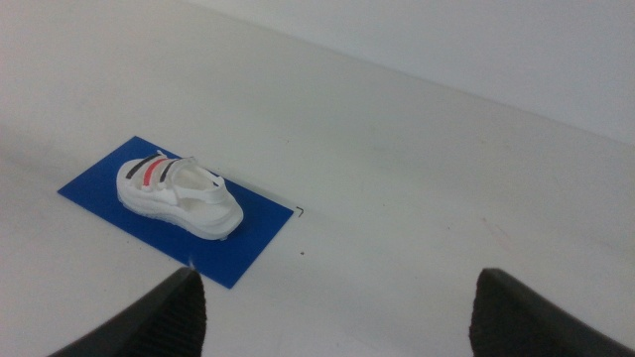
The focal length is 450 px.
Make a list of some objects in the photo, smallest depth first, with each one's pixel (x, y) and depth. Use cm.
1. white shoe: [181, 192]; 36.5 cm
2. blue rectangular mat: [225, 262]; 37.8 cm

